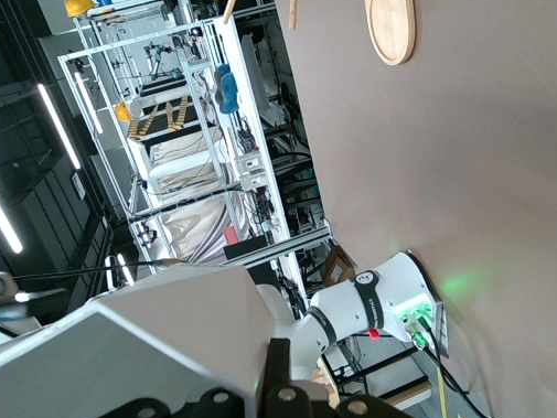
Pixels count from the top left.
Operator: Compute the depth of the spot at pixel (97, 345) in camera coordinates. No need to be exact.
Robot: 6 inches
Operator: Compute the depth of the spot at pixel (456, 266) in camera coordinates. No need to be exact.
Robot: 31 inches
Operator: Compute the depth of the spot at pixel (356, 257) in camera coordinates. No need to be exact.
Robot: 56 inches
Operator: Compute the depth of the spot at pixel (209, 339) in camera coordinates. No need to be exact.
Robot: 6 inches
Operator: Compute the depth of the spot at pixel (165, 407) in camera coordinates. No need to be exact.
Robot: 4 inches
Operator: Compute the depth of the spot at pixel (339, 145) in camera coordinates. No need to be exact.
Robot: 48 inches
